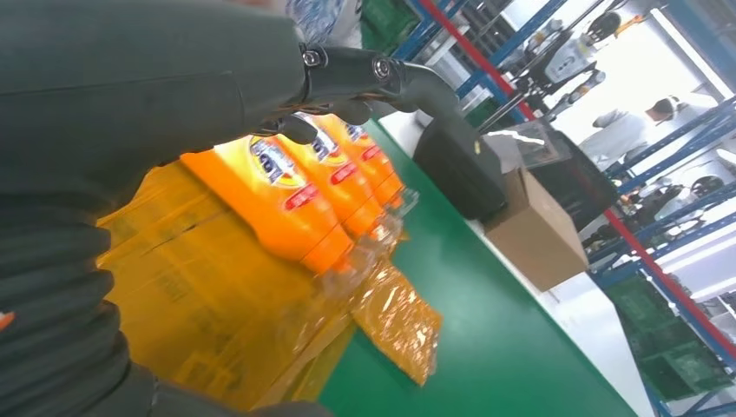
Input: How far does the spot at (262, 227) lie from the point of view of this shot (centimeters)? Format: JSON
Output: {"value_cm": 35.7}
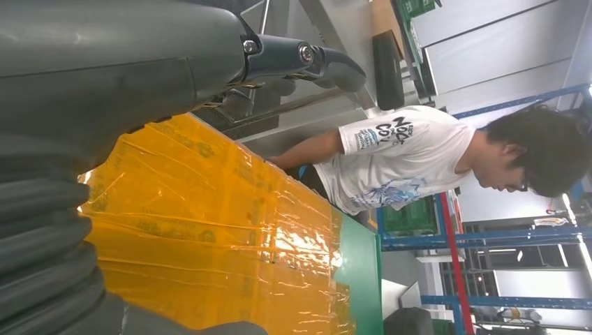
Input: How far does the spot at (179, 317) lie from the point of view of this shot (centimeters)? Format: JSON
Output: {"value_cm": 28.1}
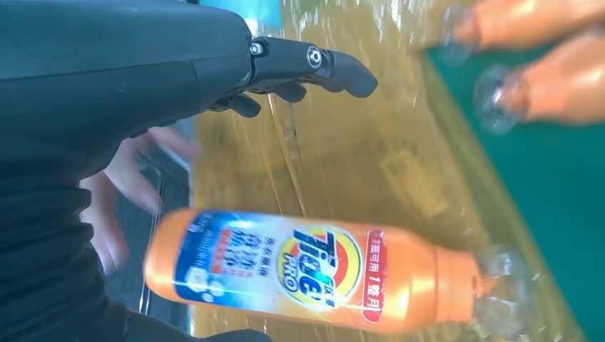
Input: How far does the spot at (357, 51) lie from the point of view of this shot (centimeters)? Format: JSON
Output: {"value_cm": 41.5}
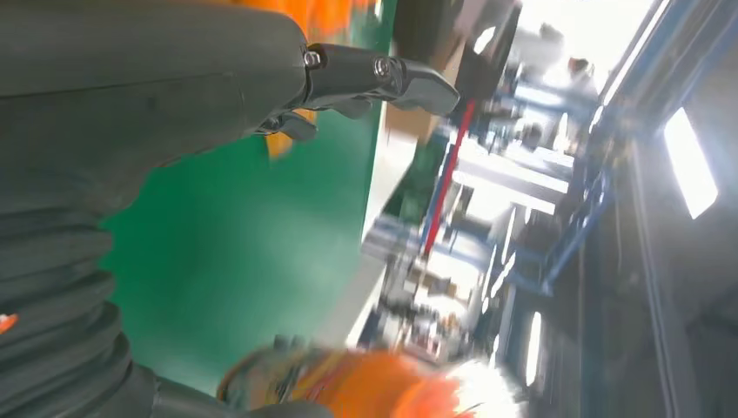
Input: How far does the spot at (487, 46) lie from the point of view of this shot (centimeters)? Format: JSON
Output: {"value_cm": 99.7}
